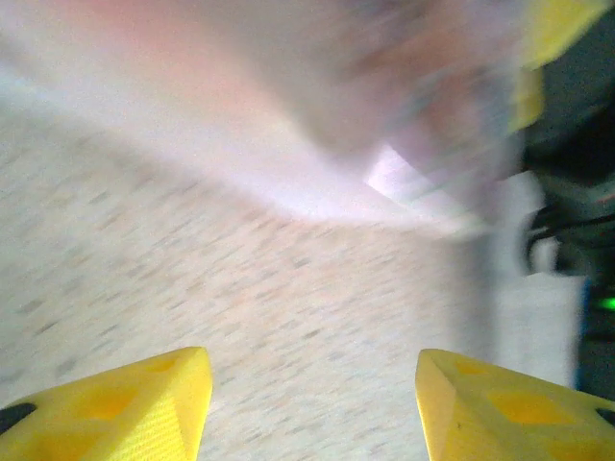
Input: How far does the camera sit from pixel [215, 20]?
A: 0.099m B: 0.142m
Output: B
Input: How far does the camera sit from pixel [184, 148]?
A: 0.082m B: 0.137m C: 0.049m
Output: B
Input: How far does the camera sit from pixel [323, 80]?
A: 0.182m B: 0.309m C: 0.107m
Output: A
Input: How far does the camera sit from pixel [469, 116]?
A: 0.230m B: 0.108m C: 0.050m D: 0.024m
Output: A
